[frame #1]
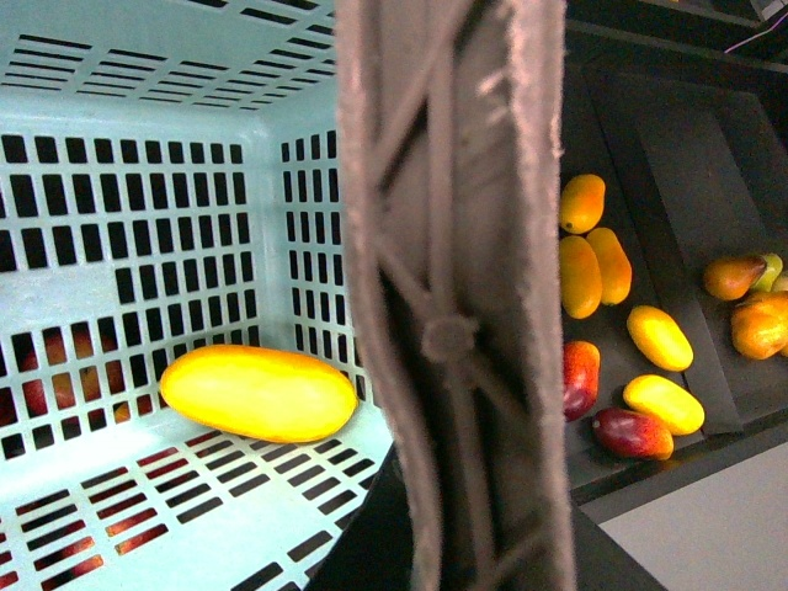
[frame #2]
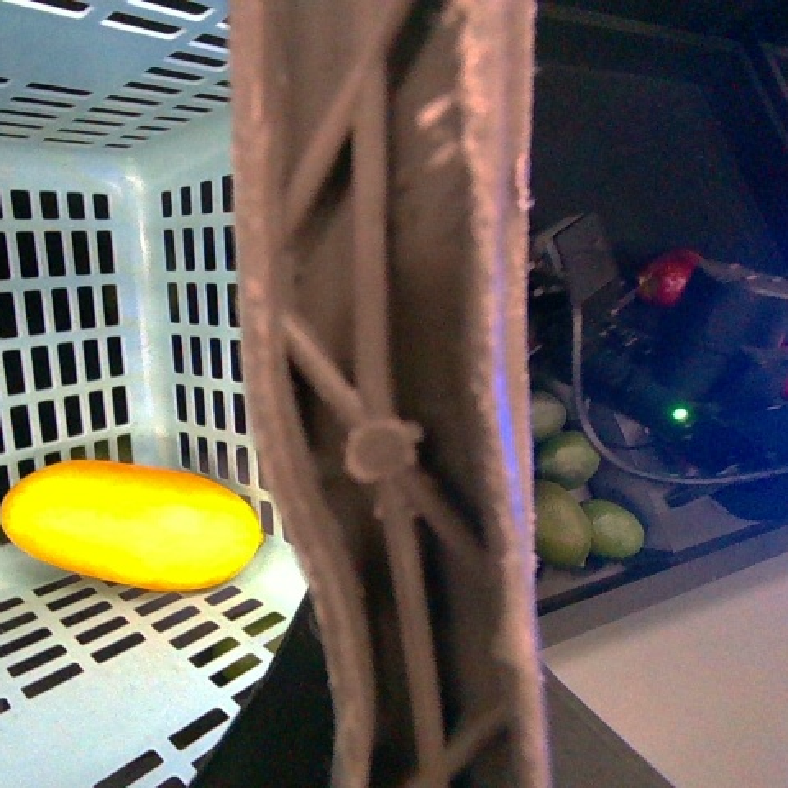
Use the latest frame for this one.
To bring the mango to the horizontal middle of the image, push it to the right.
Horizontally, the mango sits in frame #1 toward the right.
